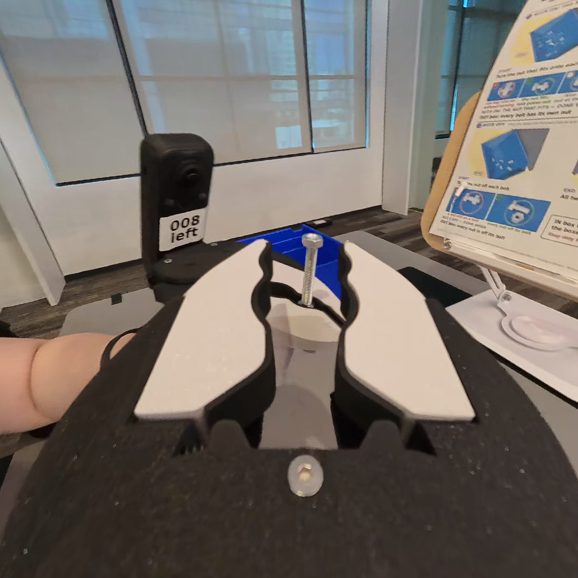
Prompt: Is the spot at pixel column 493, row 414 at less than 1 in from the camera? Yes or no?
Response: no

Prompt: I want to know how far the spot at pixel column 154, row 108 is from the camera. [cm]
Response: about 241.1 cm

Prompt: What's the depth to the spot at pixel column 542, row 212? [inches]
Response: about 12.6 in

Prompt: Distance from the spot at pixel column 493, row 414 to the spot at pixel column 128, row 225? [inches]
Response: about 117.3 in

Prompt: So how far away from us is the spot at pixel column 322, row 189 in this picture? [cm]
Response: about 324.7 cm

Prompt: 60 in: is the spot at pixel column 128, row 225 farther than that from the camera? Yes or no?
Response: yes

